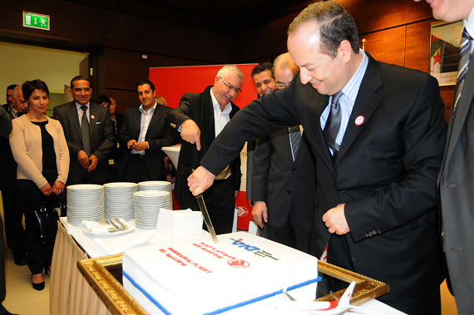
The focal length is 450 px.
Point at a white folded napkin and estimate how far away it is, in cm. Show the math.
Location: (122, 242)
Edges: (96, 248), (154, 234)
Apparent size = √((154 − 96)² + (248 − 234)²) = 60 px
Real size ≈ 23.9 cm
Distance from the camera = focal length × real size / apparent size = 450 × 23.9 / 60 = 179.2 cm
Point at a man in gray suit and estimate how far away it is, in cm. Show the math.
Location: (283, 177)
Edges: (280, 56), (287, 245)
Apparent size = √((287 − 280)² + (245 − 56)²) = 189 px
Real size ≈ 107.4 cm
Distance from the camera = focal length × real size / apparent size = 450 × 107.4 / 189 = 255.7 cm
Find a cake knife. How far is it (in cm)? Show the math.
Location: (206, 218)
Edges: (198, 194), (216, 243)
Apparent size = √((216 − 198)² + (243 − 194)²) = 52 px
Real size ≈ 18.6 cm
Distance from the camera = focal length × real size / apparent size = 450 × 18.6 / 52 = 161.0 cm
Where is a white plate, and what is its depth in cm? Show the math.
Location: (111, 233)
Edges: (84, 232), (134, 228)
Apparent size = √((134 − 84)² + (232 − 228)²) = 50 px
Real size ≈ 22.1 cm
Distance from the camera = focal length × real size / apparent size = 450 × 22.1 / 50 = 198.9 cm
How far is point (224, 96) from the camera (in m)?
3.212
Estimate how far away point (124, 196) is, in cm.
223.1
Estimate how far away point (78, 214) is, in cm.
214.6
